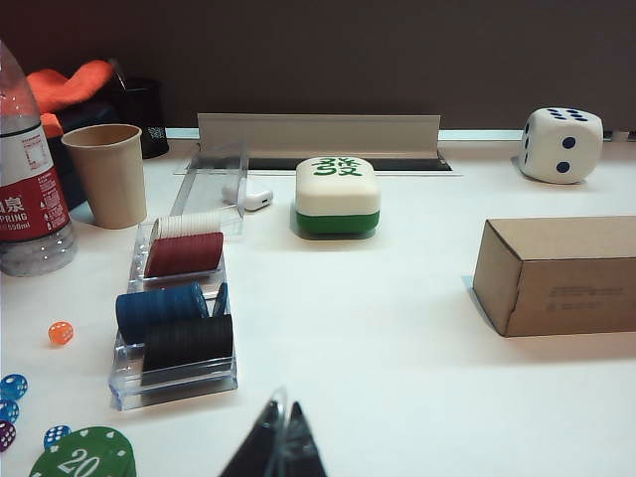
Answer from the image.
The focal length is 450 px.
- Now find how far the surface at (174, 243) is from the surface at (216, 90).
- 0.394 metres
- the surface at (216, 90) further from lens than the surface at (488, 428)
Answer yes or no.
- yes
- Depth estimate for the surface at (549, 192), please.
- 0.573 metres
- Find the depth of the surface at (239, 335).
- 0.338 metres
